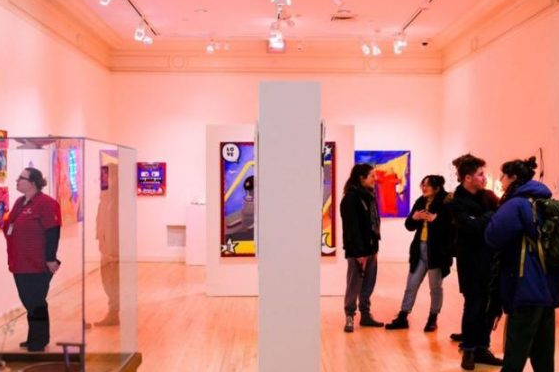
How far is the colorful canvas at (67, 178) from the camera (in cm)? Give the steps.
Opposite edges: (65, 139), (65, 228)
True size ≈ 27.9 cm
Size in pixels = 228 − 139 = 89 px
Focal length ≈ 740 px
Depth = focal length × true size / size in pixels = 740 × 27.9 / 89 = 232.0 cm
